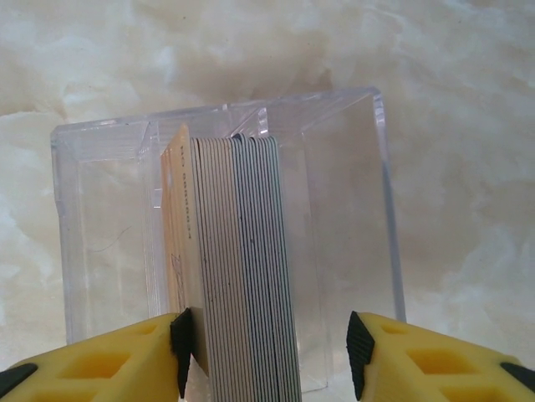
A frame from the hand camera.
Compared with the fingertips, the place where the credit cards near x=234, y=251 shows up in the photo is higher.
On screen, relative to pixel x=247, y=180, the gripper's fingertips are lower.
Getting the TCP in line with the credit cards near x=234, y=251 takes 0.9 cm to the left and 2.5 cm up.
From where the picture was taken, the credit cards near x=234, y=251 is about 8.5 cm away.
